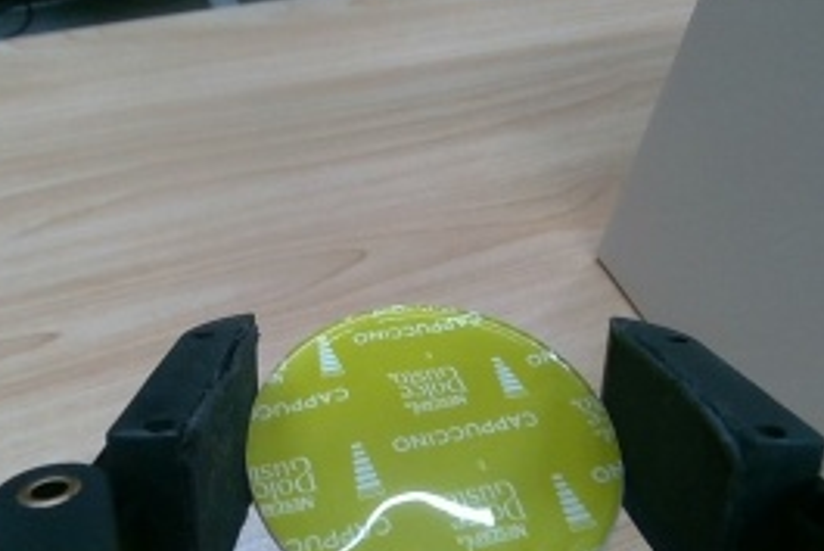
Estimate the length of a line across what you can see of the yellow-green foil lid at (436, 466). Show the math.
True size ≈ 4.8 cm
Edges: (250, 466), (620, 466)
Apparent size = 620 − 250 = 370 px
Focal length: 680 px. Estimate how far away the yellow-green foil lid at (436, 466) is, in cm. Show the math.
Distance = focal length × true size ÷ apparent size = 680 × 4.8 ÷ 370 = 8.8 cm
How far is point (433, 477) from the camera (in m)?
0.084
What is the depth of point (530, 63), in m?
0.302
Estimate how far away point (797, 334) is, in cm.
15.6
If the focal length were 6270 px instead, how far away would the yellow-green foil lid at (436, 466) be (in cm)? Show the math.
Distance = focal length × true size ÷ apparent size = 6270 × 4.8 ÷ 370 = 81.3 cm
